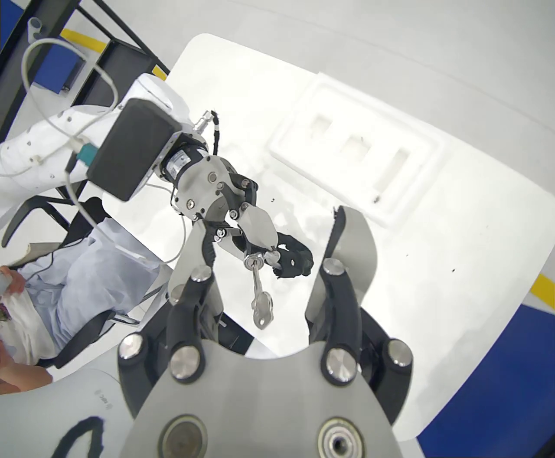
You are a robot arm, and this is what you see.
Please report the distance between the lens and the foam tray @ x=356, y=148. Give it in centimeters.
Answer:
42.6 cm
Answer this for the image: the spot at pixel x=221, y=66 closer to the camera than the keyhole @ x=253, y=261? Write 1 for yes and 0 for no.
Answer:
0
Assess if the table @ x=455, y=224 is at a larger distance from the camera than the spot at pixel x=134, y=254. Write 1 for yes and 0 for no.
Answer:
0
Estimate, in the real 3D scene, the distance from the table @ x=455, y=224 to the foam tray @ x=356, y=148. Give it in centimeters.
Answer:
25.5 cm
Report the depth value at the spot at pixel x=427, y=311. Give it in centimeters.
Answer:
40.2 cm
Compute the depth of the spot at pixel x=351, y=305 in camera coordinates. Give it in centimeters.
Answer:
7.4 cm
